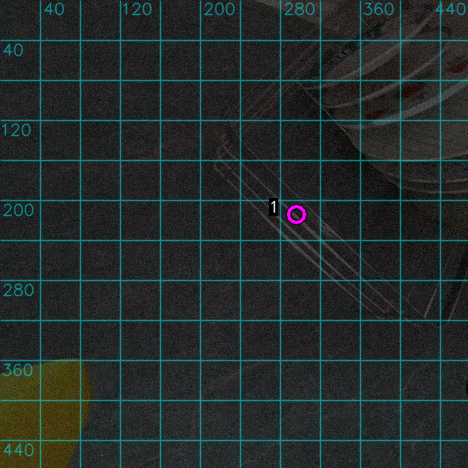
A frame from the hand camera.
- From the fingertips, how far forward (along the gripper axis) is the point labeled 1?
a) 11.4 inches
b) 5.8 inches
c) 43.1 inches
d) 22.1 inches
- a) 11.4 inches
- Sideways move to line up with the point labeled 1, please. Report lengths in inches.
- 0.8 inches to the right
